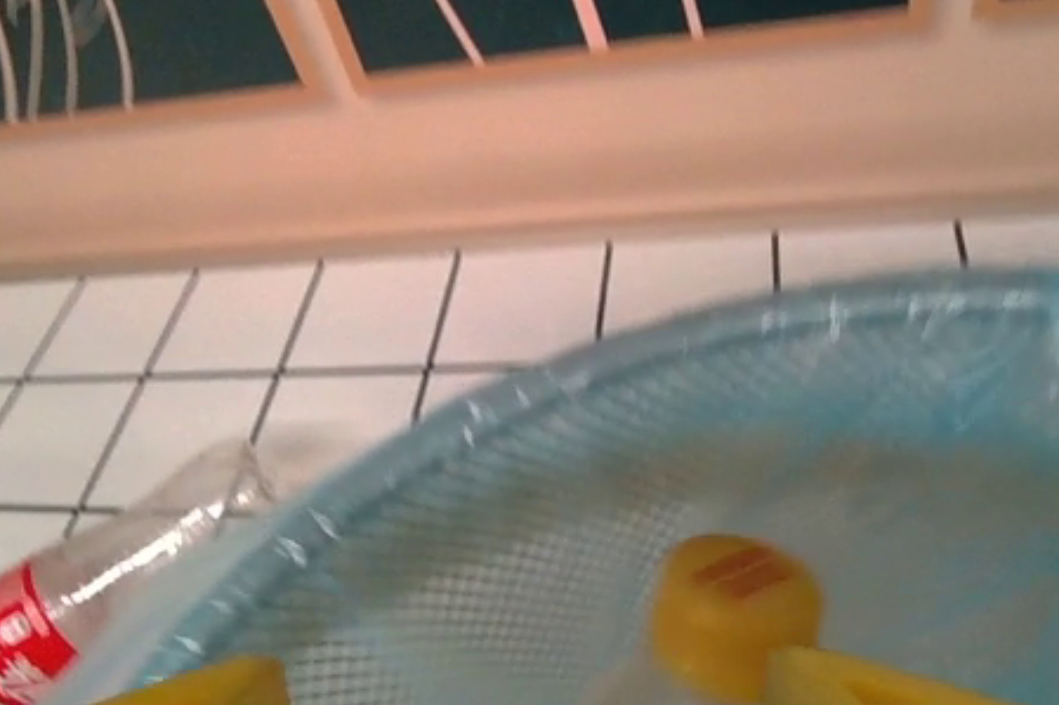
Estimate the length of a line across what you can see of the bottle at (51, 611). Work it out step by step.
Physical size ≈ 5.3 cm
Opposite edges: (17, 565), (82, 652)
Size in the image = √((82 - 17)² + (652 - 565)²) = 109 px
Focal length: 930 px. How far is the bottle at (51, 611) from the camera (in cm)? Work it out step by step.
Distance from the camera = focal length × physical size / size in the image = 930 × 5.3 / 109 = 45.2 cm
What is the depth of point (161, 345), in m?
0.626
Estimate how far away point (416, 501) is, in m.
0.152
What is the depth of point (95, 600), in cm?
46.0
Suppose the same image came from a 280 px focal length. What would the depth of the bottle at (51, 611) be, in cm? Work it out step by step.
Distance from the camera = focal length × physical size / size in the image = 280 × 5.3 / 109 = 13.6 cm
